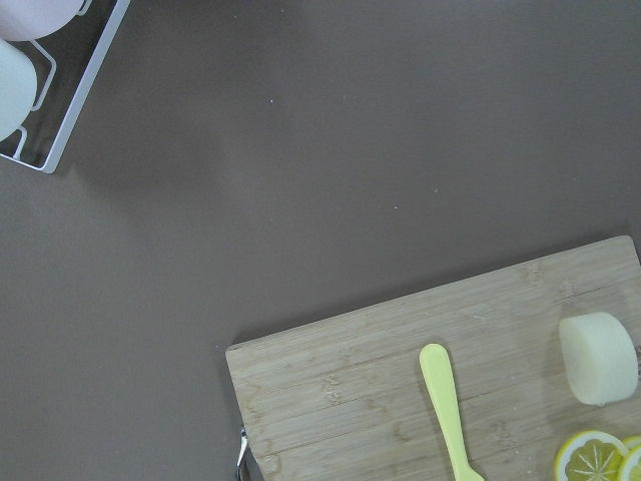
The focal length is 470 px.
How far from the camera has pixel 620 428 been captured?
0.355m

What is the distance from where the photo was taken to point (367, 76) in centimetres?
38.5

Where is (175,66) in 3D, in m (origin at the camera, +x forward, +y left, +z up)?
(0.384, 0.120, 0.146)

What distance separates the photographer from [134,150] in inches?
14.96

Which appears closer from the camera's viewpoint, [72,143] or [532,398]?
[532,398]

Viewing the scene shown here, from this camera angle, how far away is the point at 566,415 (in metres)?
0.355

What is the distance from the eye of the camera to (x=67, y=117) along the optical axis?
37.1 centimetres

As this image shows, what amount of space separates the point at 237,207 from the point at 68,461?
0.240 m

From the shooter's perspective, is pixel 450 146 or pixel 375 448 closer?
pixel 375 448

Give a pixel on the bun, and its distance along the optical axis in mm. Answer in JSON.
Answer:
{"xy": [598, 358], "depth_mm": 321}

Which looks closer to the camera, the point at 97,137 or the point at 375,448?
the point at 375,448

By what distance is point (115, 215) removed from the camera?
1.236 feet

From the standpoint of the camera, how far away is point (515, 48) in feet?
1.268

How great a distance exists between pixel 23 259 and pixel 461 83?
38.4 cm

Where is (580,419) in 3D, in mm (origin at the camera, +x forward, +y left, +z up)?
(355, -198, -135)

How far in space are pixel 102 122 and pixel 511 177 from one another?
0.337 m

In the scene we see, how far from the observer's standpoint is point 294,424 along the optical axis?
0.355m

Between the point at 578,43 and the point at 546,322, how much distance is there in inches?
9.17
